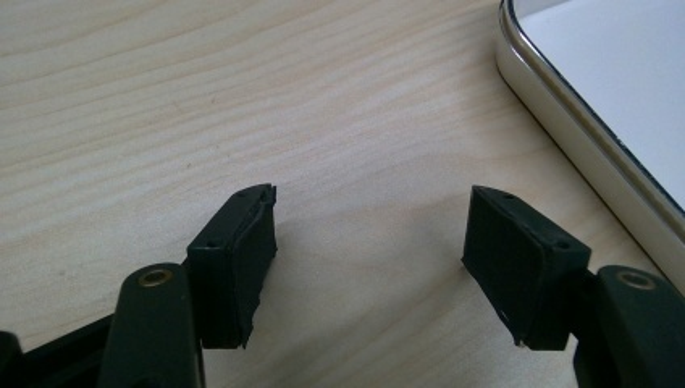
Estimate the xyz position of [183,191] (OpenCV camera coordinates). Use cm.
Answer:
(-5.2, -0.1, 11.4)

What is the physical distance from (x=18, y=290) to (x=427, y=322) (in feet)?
0.386

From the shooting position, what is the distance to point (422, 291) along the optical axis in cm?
10.5

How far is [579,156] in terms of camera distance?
115 mm

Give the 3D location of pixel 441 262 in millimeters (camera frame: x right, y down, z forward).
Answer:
(31, 21, 109)

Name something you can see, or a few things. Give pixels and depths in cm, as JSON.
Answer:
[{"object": "tabletop", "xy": [243, 97], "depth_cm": 13.0}]

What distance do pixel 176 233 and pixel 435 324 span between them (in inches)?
3.25

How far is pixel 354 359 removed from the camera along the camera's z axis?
0.318ft

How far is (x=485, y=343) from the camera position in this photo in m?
0.100

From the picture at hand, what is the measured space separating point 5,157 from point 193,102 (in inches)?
2.45

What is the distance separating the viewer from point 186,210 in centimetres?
11.2

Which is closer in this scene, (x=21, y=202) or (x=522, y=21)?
(x=21, y=202)

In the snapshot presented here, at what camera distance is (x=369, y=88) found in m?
0.134

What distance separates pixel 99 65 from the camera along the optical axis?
0.132 metres

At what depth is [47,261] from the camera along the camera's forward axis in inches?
4.07

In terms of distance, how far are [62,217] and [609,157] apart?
0.550 ft

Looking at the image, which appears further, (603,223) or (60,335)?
(603,223)
